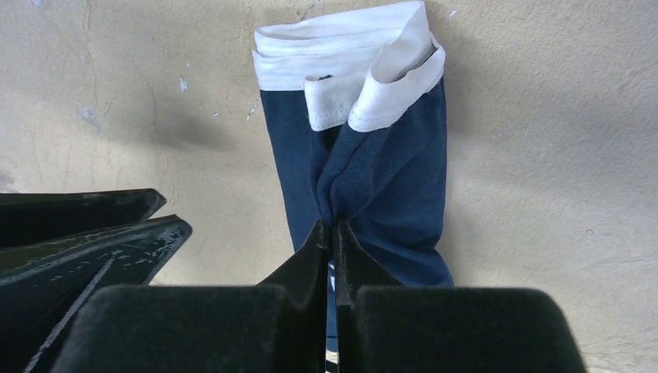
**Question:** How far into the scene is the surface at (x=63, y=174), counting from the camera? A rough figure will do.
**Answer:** 262 mm

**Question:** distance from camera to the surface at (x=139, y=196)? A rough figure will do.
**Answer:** 175 mm

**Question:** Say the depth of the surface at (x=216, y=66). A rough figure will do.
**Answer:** 171 mm

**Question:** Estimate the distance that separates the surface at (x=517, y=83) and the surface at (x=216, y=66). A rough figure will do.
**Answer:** 141 mm

